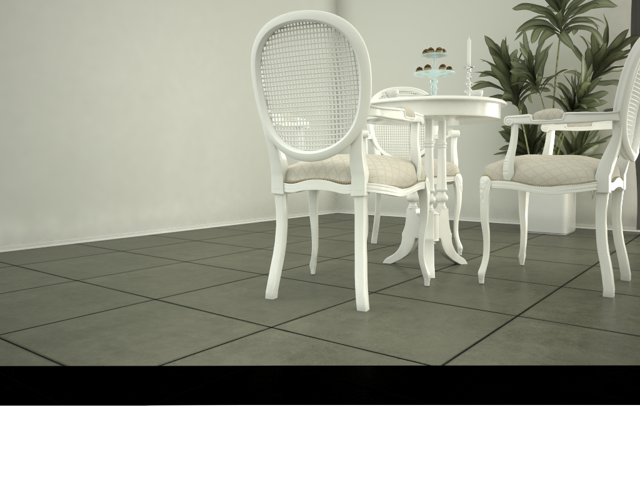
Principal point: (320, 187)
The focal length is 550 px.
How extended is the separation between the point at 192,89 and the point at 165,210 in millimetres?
1008

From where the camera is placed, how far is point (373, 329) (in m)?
1.76

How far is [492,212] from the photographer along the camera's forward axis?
5052 millimetres

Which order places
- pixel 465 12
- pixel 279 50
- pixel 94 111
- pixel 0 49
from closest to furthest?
pixel 279 50, pixel 0 49, pixel 94 111, pixel 465 12

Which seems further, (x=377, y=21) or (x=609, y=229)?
(x=377, y=21)

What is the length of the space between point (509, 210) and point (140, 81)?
331 cm

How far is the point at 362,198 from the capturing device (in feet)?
6.55

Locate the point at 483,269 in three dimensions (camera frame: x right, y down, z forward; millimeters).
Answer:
(717, 357, 2422)

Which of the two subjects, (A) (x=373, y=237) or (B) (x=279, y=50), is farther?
(A) (x=373, y=237)

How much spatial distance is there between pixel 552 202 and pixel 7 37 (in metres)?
3.89

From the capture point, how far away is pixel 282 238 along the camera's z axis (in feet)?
7.10

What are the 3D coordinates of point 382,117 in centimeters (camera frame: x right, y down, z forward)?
(22, -25, 198)

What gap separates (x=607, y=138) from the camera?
167 inches

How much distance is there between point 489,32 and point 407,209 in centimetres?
286

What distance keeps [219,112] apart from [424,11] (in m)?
2.27

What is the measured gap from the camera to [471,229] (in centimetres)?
449

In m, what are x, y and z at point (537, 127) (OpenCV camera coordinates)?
(1.74, -0.49, 4.43)

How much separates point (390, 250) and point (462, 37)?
2.67 meters

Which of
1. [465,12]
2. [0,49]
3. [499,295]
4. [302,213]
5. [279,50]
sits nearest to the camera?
[279,50]

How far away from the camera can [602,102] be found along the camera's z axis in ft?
13.1

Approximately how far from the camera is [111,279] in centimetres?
253

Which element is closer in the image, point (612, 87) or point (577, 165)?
point (577, 165)

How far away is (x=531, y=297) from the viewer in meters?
2.18
